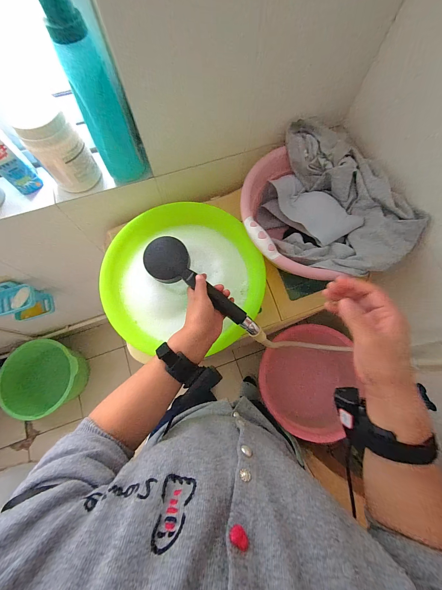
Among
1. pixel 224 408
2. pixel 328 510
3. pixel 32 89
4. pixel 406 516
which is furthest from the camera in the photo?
pixel 32 89

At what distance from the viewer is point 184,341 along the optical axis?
14.47 inches

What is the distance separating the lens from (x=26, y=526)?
18.3 cm

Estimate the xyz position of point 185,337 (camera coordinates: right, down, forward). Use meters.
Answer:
(-0.055, 0.067, 0.370)

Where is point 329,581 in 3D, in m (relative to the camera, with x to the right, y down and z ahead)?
(0.083, 0.220, 0.180)

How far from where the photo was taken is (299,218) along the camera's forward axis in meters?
0.598

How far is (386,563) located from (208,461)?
0.579 feet

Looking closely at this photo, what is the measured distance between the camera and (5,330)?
3.630 feet

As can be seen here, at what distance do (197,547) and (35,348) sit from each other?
133.9 centimetres

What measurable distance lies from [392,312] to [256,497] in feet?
0.799

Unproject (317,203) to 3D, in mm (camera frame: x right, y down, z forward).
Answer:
(246, -234, 599)

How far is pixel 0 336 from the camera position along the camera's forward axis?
3.692ft

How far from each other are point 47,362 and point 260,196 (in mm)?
1243

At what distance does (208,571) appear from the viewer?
166 mm

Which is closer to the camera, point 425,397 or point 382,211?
point 382,211

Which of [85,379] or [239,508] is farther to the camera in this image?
[85,379]

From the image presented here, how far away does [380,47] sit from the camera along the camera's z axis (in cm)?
48.8

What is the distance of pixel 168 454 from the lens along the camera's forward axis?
0.811 ft

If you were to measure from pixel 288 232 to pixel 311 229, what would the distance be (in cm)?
7.8

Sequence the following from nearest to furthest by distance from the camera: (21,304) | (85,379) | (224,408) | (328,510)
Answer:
(328,510), (224,408), (21,304), (85,379)

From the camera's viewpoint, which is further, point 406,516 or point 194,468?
point 406,516

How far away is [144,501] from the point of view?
0.637ft

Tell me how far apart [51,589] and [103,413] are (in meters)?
0.191
